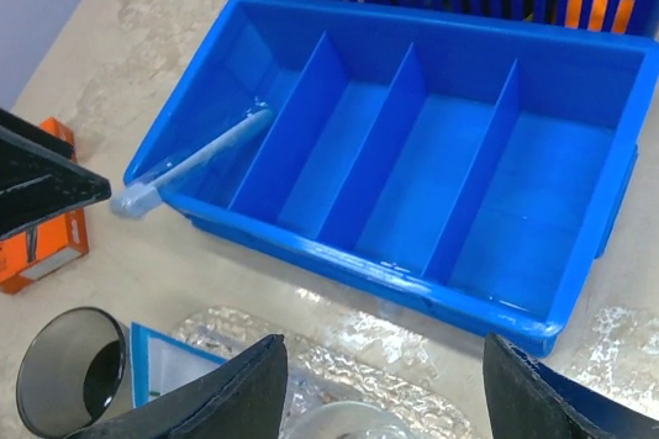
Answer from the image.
What's the actual width across the blue divided bin at x=442, y=164? Answer: 20.5 cm
Depth reading at the blue divided bin at x=442, y=164? Answer: 39.4 cm
